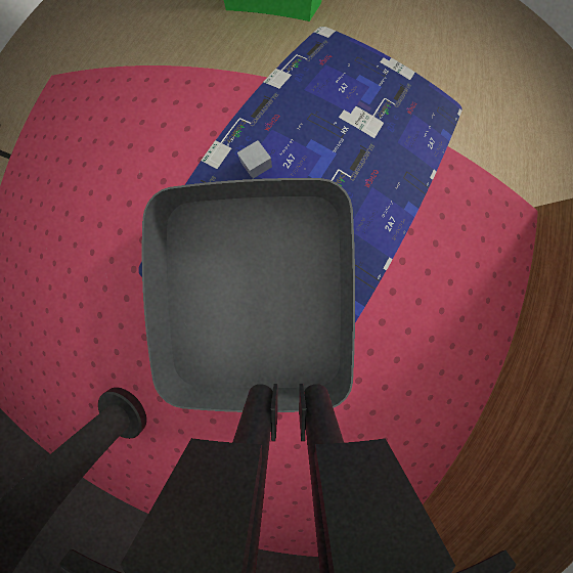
The bin at (249, 291) is less than 260 mm from camera, true? Return a boolean.

False

I want to know how far the cube at (255, 159) is from the camera.

Roughly 307 mm from the viewpoint.

Find how much deeper the spot at pixel (216, 390) is than the spot at pixel (85, 453) in this image.

My estimate is 128 mm.

Could you check if the spot at pixel (420, 192) is closer to the camera than 200 mm? Return a boolean.

False

Depth order question: does the spot at pixel (453, 68) come after the spot at pixel (476, 238) going away from the camera? Return a boolean.

True

Could you work out the distance between the spot at pixel (453, 68) and the bin at (249, 291)?

I'd say 1928 mm.

